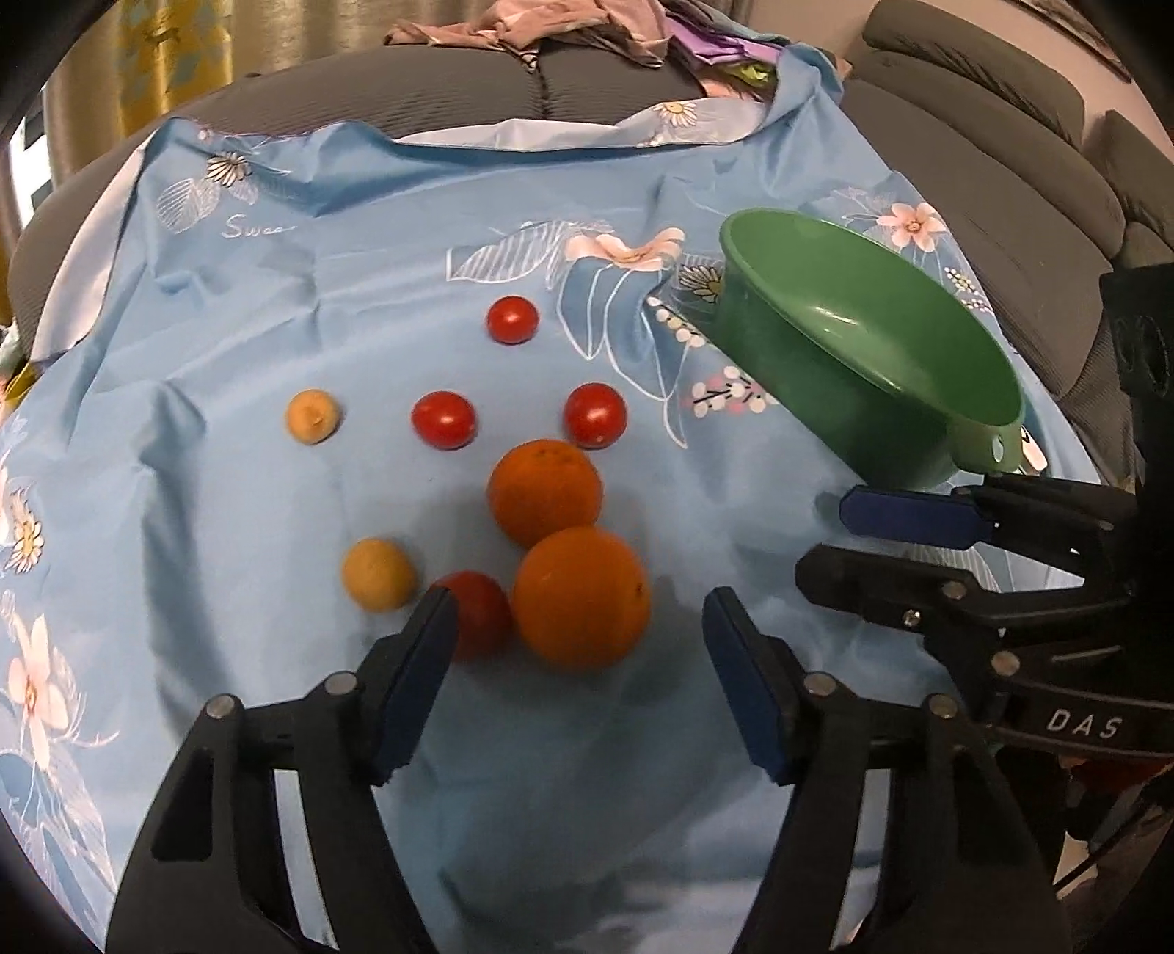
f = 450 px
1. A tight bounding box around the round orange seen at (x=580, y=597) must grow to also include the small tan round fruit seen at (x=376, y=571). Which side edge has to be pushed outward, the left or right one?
left
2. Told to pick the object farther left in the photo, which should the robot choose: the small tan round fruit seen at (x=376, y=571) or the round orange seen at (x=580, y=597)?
the small tan round fruit
